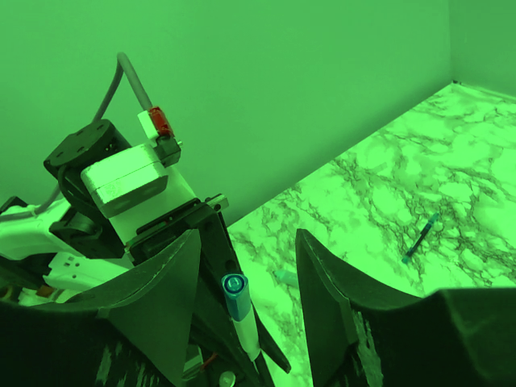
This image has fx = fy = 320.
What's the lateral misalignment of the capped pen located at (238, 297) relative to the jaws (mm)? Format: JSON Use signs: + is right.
{"right_mm": -4}
